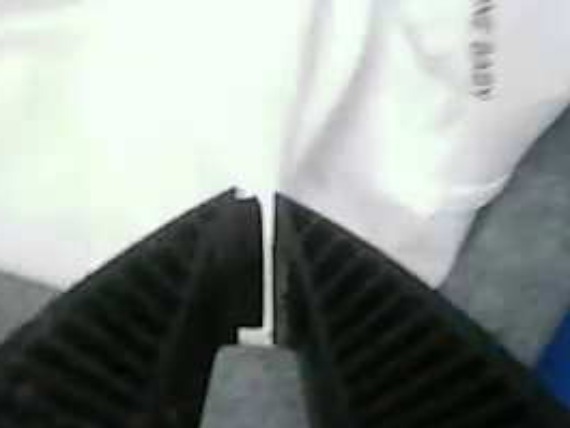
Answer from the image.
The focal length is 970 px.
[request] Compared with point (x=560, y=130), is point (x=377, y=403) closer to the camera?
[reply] Yes.
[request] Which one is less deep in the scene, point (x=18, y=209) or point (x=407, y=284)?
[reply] point (x=407, y=284)
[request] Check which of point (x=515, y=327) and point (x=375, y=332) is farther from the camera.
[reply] point (x=515, y=327)
